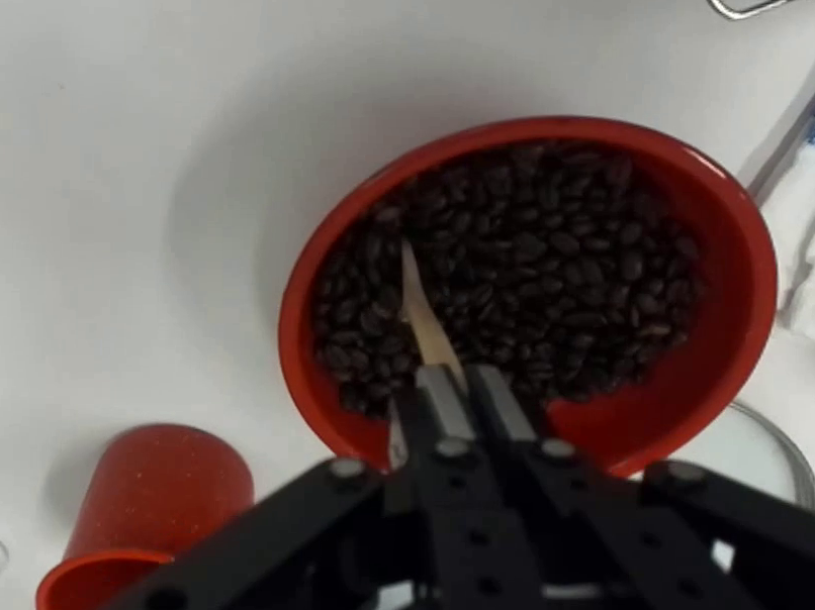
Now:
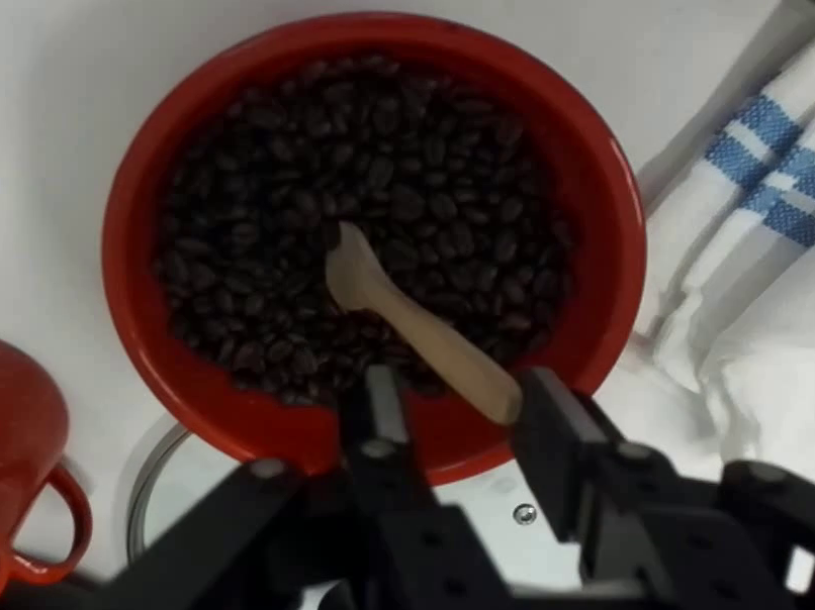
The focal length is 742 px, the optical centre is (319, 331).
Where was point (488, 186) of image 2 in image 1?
[605, 217]
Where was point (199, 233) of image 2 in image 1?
[352, 316]
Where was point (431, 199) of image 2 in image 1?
[551, 239]
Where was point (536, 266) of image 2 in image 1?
[665, 278]
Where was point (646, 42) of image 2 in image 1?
[730, 52]
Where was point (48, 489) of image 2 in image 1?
hidden
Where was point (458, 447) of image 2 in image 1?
[621, 448]
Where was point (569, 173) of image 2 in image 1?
[683, 198]
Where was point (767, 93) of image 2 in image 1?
out of view
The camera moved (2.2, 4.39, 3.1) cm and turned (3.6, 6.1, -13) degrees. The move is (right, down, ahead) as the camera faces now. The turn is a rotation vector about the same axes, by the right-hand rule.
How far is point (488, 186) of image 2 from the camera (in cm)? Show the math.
In image 1: (605, 217)
Lens distortion: small
Corrected for the turn = (605, 217) rotated by (-3.6, -6.1, 13) degrees = (529, 323)
Disparity in y = 323 - 186 = 137 px
Pixels from centre = 323 - 331 = -8 px
Depth = (focal length × move down - pixels from centre × move ahead) / disparity = (742 × 4.39 - (-8) × 3.1) / 137 = (3257.38 - (-24.8)) / 137 = 3282.18 / 137 = 24.0 cm
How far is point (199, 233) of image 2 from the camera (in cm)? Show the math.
In image 1: (352, 316)
Lens distortion: small
Corrected for the turn = (352, 316) rotated by (-3.6, -6.1, 13) degrees = (271, 361)
Disparity in y = 361 - 233 = 128 px
Pixels from centre = 361 - 331 = 30 px
Depth = (focal length × move down - pixels from centre × move ahead) / disparity = (742 × 4.39 - 30 × 3.1) / 128 = (3257.38 - 93) / 128 = 3164.38 / 128 = 24.7 cm
